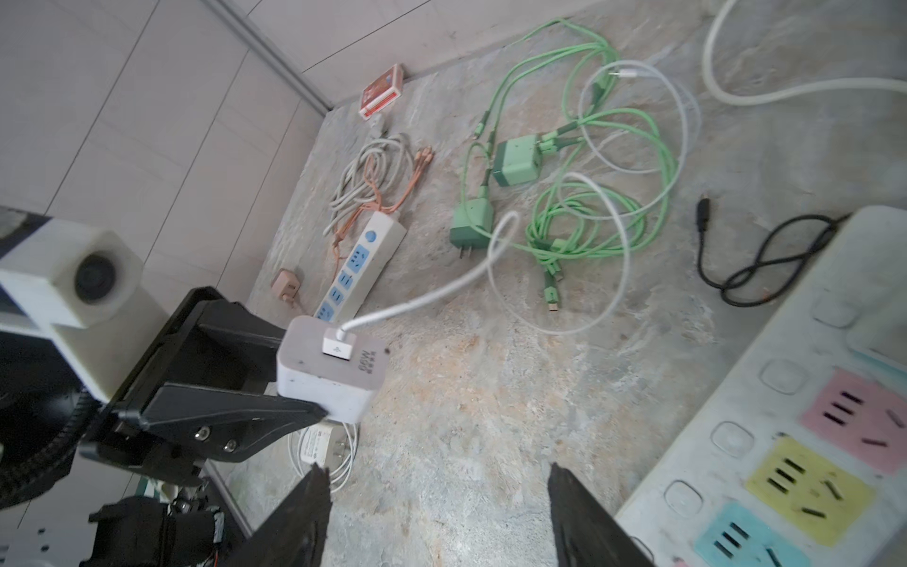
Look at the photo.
1. If the end effector travels 70 centimeters straight along where it's pointed, does it stop short of the blue strip?
A) No
B) Yes
A
2. Tell me the along-axis distance from the gripper's tips to the plug.
A) 9.5 centimeters
B) 5.6 centimeters
B
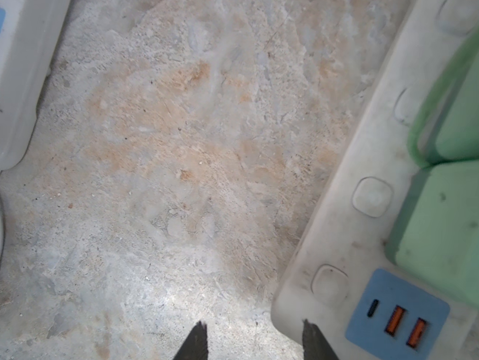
3. If the end effector travels 9 centimeters straight along where it's pointed, does it stop short of the USB strip at (345, 206)?
A) No
B) Yes
A
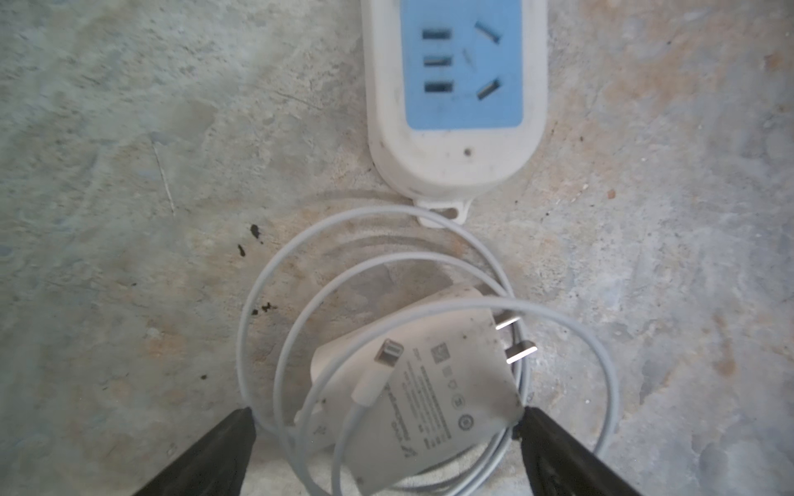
4. If the end effector travels 4.9 centimeters straight along where it's pointed, does it stop short of the strip at (455, 163)?
A) No
B) Yes
A
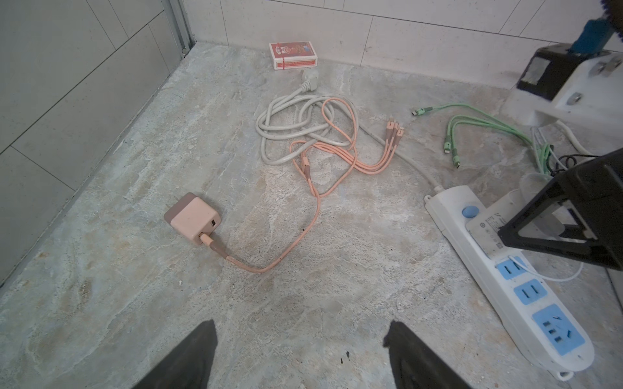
5. If the end effector travels 7 centimeters straight along where it's pointed, does it stop short of the pink charger?
A) Yes
B) No
A
